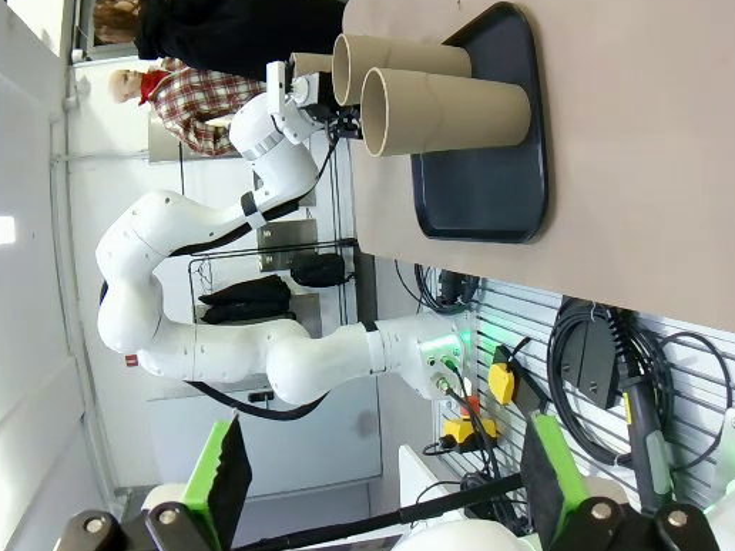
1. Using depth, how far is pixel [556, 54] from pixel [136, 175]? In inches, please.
It's about 169.4 in.
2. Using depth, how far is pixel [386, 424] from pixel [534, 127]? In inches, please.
It's about 157.8 in.
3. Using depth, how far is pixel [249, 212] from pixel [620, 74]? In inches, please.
It's about 25.4 in.
